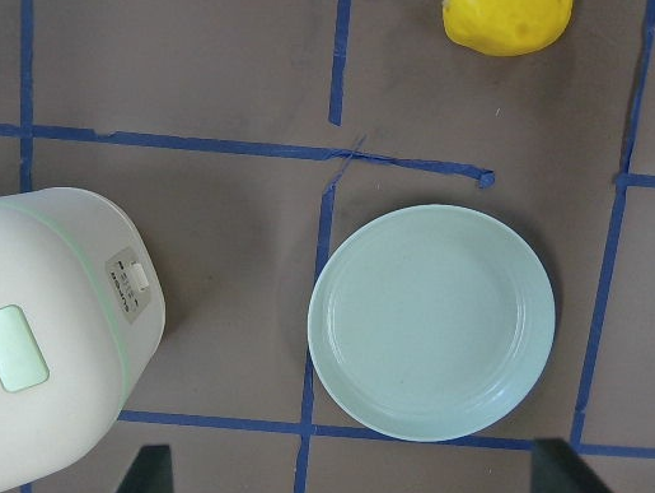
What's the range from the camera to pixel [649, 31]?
465 mm
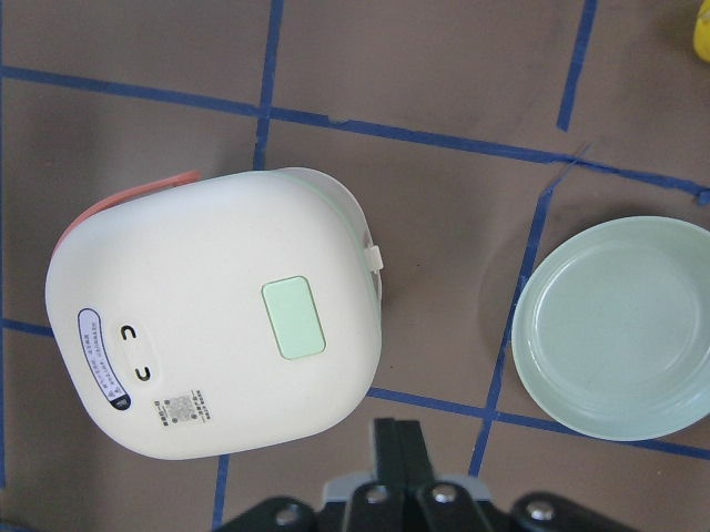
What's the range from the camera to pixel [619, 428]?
458 mm
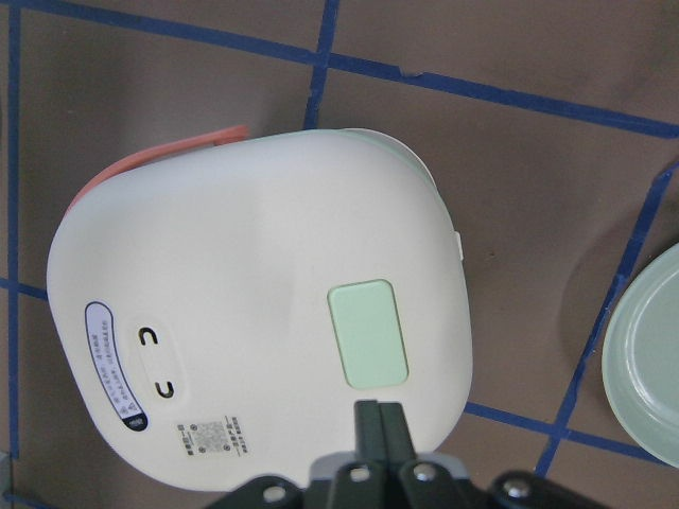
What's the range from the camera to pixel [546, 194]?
346 mm
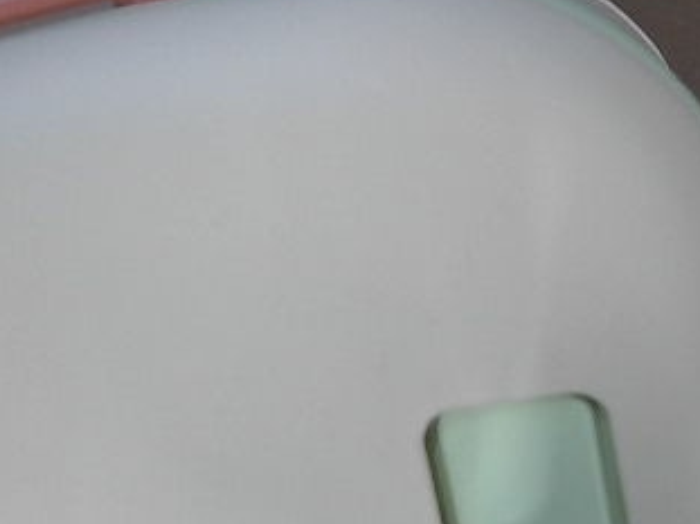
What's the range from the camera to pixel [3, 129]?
152 mm
